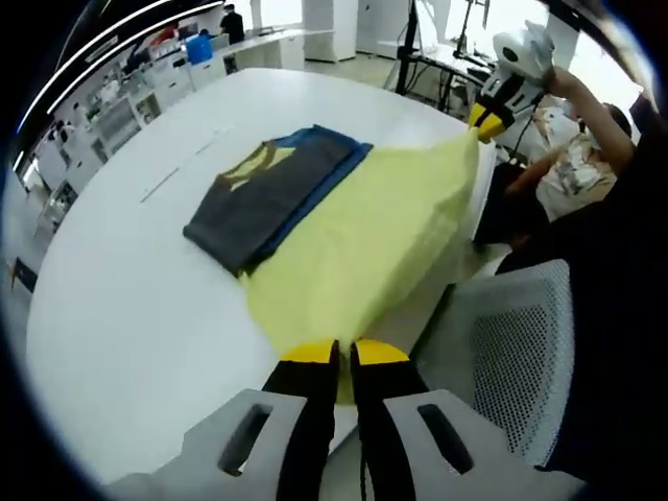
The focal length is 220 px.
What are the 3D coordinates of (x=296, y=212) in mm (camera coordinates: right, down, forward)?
(-66, -47, 310)

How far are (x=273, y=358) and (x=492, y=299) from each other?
0.855 feet

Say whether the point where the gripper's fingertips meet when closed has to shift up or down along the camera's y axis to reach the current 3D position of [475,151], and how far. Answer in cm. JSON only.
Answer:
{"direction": "up", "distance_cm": 16.8}

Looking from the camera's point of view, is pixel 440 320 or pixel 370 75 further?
pixel 370 75

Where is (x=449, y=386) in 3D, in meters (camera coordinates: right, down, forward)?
(0.115, 0.153, 0.184)

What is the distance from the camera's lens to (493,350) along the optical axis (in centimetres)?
17.1

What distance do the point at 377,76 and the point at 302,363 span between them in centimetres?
377.3

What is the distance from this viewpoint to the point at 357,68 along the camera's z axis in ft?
9.599

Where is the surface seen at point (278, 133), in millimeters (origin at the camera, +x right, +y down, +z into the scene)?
(-146, -251, 436)

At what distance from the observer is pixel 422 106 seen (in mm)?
542

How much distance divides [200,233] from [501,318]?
41.0cm

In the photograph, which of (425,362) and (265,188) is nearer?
(425,362)

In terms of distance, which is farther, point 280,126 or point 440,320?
point 280,126

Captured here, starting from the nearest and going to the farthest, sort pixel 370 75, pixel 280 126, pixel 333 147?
1. pixel 333 147
2. pixel 280 126
3. pixel 370 75

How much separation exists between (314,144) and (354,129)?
11.5cm

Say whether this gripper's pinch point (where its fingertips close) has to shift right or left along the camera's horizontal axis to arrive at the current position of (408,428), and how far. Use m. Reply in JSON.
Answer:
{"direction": "right", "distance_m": 0.021}

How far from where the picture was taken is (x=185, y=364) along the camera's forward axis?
0.203 m

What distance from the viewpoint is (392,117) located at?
1.596 ft

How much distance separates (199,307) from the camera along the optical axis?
0.804ft

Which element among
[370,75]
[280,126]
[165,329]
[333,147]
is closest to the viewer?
[165,329]

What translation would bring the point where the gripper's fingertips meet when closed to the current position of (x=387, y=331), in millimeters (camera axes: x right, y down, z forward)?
(55, 51, 120)

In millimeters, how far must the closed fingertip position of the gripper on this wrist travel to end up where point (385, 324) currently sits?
142

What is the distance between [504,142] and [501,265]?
4.754 feet

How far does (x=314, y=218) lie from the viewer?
29.5cm

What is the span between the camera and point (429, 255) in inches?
6.39

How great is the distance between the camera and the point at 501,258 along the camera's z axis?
30.5 centimetres

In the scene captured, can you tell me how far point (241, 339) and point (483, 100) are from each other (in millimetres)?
445
